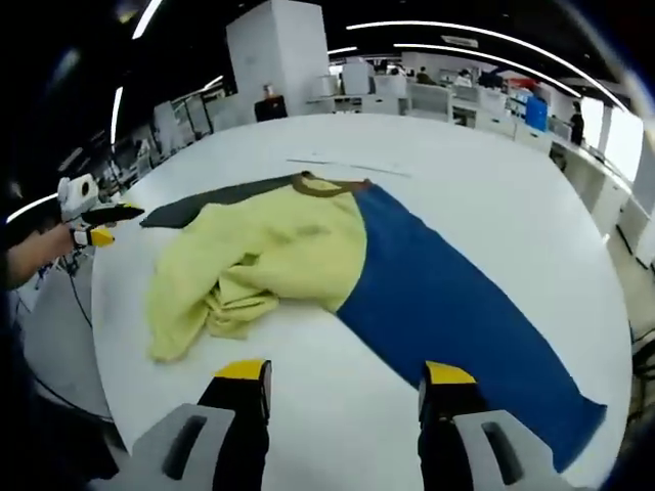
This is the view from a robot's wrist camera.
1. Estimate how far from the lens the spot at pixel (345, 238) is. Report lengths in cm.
23.5
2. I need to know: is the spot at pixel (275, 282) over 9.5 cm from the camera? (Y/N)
Y
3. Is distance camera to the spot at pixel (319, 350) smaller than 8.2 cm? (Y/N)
N
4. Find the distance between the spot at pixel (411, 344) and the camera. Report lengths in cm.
15.1
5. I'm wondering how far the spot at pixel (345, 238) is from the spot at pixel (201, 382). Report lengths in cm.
20.6
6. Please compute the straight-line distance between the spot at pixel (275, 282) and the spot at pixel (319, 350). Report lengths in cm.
6.5
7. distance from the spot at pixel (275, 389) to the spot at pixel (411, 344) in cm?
10.9
